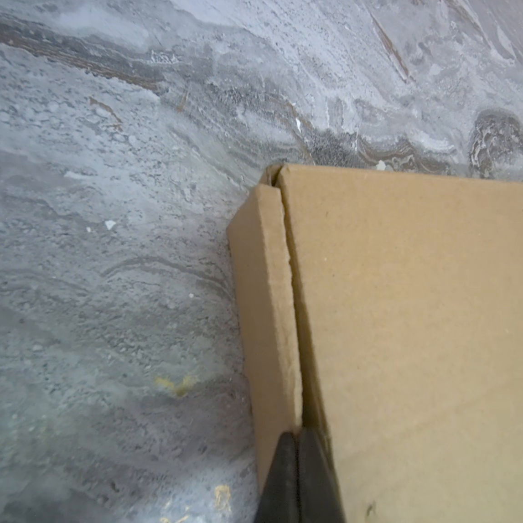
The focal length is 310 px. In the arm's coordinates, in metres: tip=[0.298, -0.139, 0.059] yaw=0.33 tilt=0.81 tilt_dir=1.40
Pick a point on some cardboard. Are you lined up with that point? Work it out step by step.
Cardboard: pixel (484, 399)
Where the gripper would land, going straight down: (253, 425)
Error right in the image ≈ 0.091 m
Error up in the image ≈ 0.007 m
Image right, in the arm's axes = (cos(yaw), sin(yaw)) = (cos(0.33), sin(0.33)) = (0.946, 0.324)
Image up, in the arm's axes = (-sin(yaw), cos(yaw)) = (-0.324, 0.946)
Move = error right × image right + error up × image up = 0.091 × (0.946, 0.324) + 0.007 × (-0.324, 0.946) = (0.084, 0.036) m
Target = tip + move = (0.298, -0.139) + (0.084, 0.036) = (0.382, -0.103) m
Distance to move = √(0.084² + 0.036²) = 0.091 m
Lined up (within 0.02 m)? 0.091 ≥ 0.02, so no
